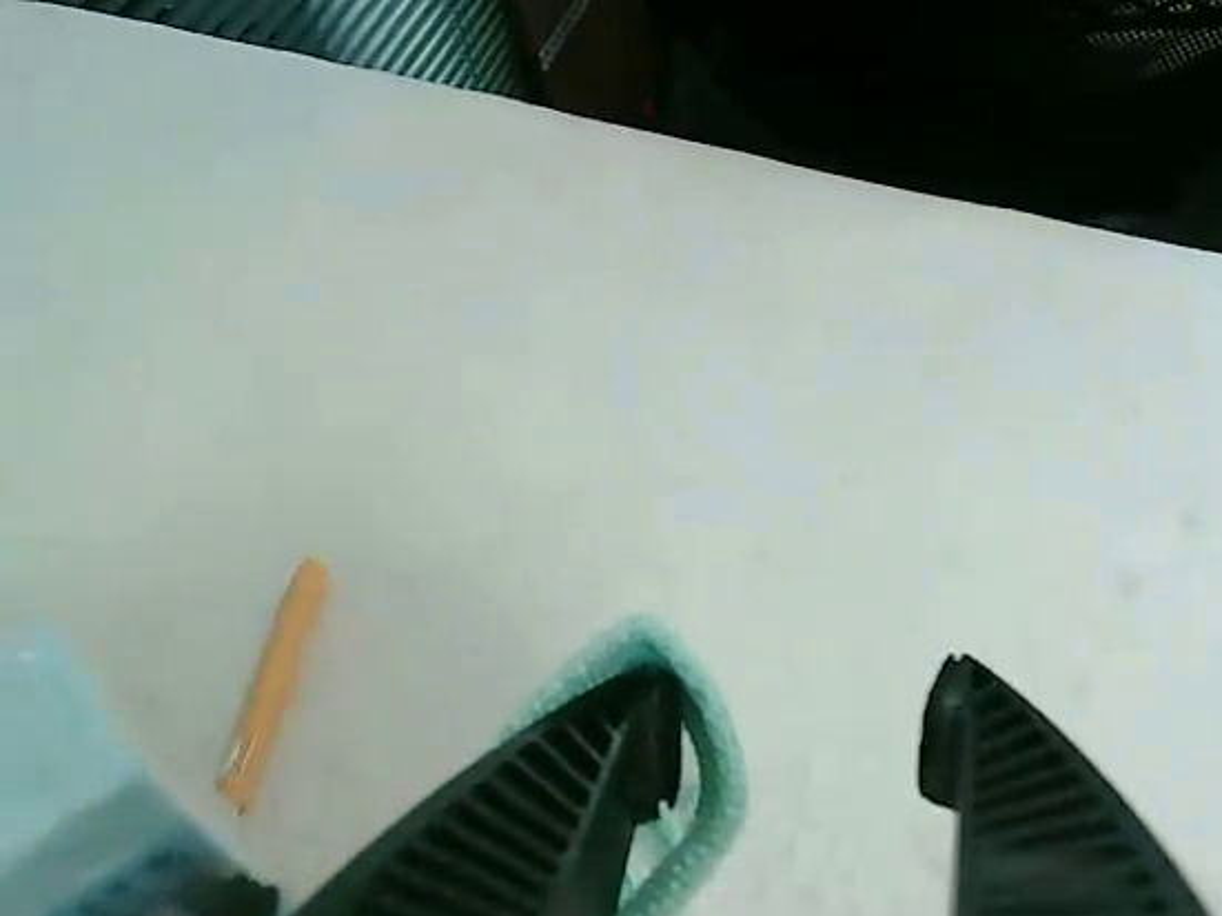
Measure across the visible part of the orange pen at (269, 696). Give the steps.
Real span ≈ 8.2 cm
Endpoints: (230, 804), (319, 562)
Apparent span = √((319 − 230)² + (804 − 562)²) = 258 px
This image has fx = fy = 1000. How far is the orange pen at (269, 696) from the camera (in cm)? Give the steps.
Depth = focal length × real span / apparent span = 1000 × 8.2 / 258 = 31.8 cm
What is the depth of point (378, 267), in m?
0.404
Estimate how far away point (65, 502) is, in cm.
36.3
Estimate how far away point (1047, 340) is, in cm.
37.6
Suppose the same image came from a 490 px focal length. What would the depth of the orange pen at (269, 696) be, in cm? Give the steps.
Depth = focal length × real span / apparent span = 490 × 8.2 / 258 = 15.6 cm
